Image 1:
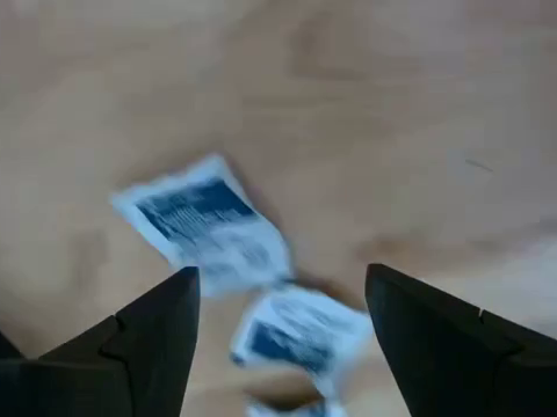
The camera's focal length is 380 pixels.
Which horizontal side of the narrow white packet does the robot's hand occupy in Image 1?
right
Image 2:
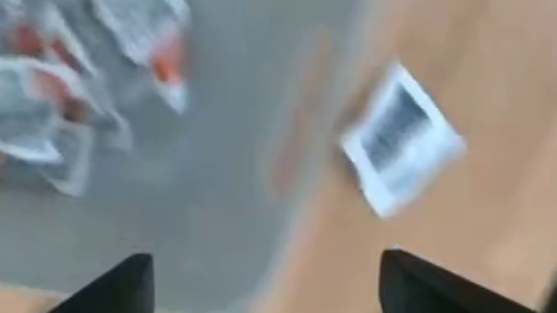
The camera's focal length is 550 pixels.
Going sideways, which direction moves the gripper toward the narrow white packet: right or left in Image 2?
right
